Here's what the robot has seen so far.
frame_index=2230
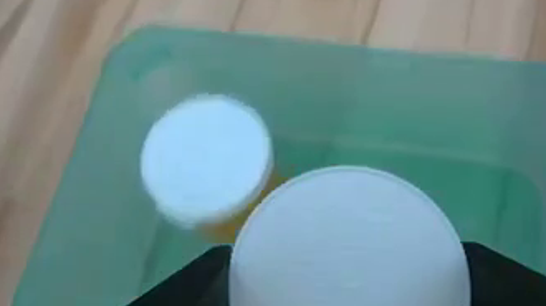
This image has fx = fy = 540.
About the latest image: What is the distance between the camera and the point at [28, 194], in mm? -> ~269 millimetres
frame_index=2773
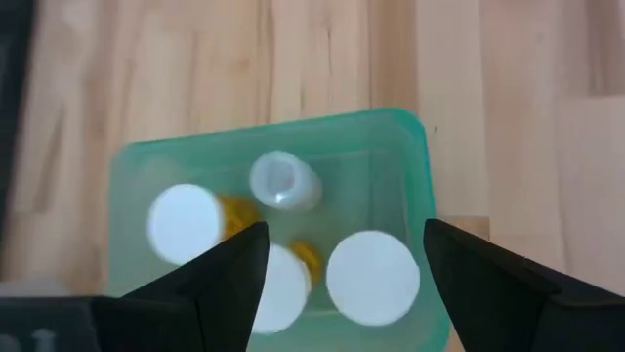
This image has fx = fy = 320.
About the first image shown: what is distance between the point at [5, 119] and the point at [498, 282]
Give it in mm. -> ~276 millimetres
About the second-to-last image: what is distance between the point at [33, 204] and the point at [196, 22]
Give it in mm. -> ~125 millimetres
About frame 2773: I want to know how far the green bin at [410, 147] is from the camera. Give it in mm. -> ~223 millimetres
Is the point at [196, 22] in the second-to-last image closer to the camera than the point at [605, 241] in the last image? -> Nope
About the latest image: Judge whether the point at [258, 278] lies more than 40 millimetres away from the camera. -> Yep
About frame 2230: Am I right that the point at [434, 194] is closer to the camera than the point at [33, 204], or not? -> Yep
